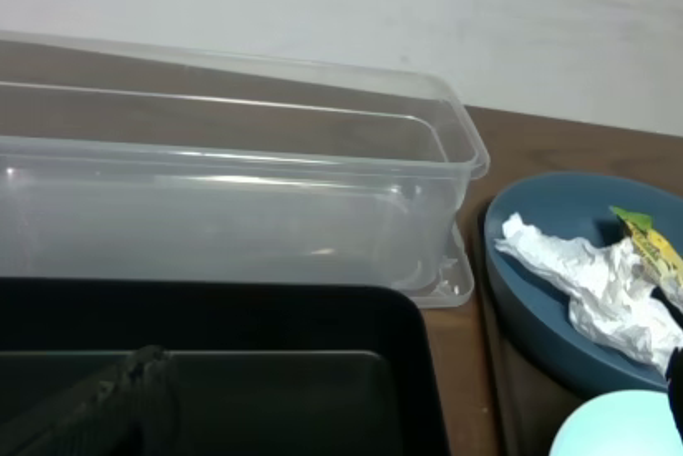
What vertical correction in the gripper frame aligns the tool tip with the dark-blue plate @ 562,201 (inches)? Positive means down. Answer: 4.7
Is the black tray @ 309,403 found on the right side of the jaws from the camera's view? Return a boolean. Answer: False
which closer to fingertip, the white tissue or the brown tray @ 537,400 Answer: brown tray
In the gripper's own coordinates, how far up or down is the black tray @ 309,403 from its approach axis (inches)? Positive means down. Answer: 5.6
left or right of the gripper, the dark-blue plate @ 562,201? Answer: right
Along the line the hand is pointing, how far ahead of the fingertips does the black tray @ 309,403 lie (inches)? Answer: 4.7
